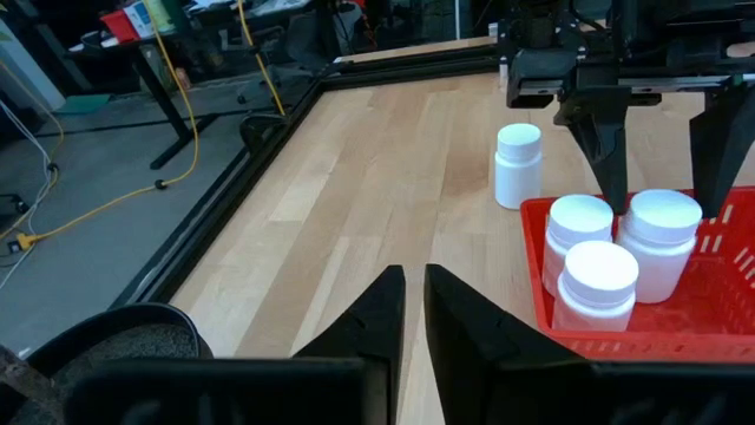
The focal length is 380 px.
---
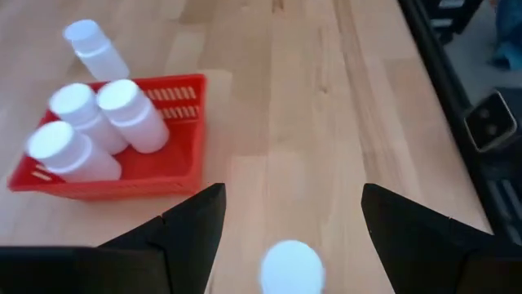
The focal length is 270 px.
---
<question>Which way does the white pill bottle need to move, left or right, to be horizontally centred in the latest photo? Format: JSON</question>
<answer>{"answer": "right"}</answer>
